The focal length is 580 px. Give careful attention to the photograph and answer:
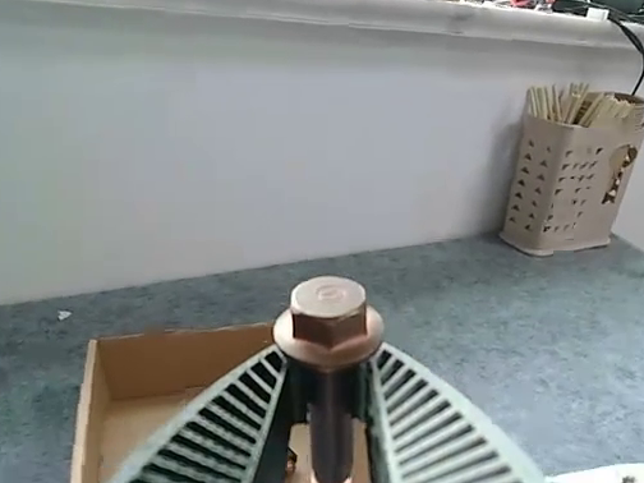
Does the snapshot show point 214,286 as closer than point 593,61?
Yes

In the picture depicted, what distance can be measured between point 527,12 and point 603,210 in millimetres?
267

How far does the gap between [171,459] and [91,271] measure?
0.45 meters

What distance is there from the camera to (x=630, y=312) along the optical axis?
577 millimetres

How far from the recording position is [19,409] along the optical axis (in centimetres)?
37.7

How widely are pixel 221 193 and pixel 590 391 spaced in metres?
0.36

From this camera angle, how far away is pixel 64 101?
1.458 feet

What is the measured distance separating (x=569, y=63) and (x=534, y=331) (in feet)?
1.11

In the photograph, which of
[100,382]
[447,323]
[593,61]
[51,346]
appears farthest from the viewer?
[593,61]

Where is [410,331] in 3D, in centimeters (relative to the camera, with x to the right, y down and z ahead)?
(7.8, 8.0, 50.2)

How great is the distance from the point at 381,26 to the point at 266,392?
1.547ft

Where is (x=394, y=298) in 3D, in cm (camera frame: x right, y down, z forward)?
(7.0, 5.5, 55.4)

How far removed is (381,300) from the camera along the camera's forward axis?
0.55 meters

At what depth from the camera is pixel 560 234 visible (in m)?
0.68

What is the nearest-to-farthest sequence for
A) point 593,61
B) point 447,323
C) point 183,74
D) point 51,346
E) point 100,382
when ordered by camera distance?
point 100,382 < point 51,346 < point 183,74 < point 447,323 < point 593,61

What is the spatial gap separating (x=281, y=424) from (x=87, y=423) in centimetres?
23.3

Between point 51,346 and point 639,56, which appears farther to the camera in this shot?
point 639,56

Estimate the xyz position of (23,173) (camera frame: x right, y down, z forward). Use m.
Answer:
(-0.226, -0.052, 0.452)

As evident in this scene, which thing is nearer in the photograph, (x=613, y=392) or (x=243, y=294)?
(x=613, y=392)

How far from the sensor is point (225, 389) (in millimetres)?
110

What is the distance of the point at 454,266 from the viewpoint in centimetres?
63.3

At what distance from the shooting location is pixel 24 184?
456 mm

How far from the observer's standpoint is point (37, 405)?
382 millimetres
